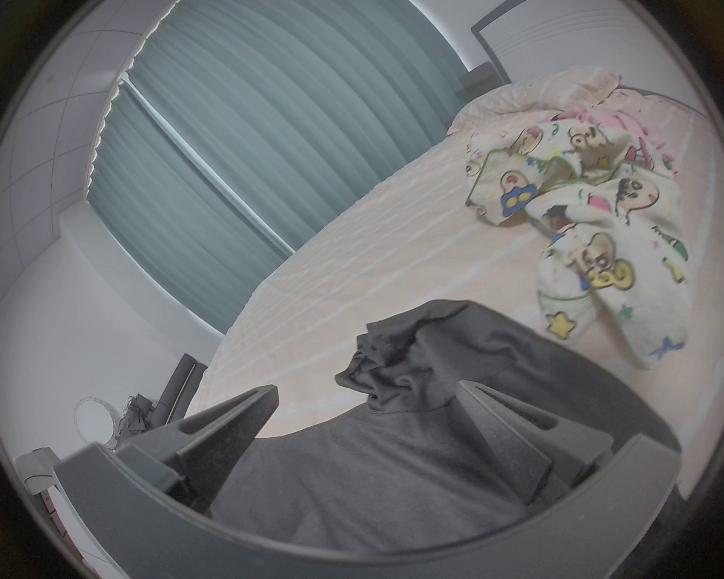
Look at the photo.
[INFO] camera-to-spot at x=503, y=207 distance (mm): 176
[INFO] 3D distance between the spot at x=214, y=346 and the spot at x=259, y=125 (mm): 2266
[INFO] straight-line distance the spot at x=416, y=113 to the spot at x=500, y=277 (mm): 1361
